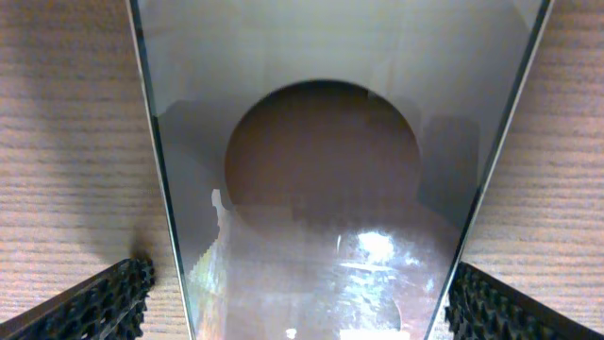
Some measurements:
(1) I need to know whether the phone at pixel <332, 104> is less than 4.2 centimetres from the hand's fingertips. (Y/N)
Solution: N
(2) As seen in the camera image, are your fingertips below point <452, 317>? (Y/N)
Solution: N
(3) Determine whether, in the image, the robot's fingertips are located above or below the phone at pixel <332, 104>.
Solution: below
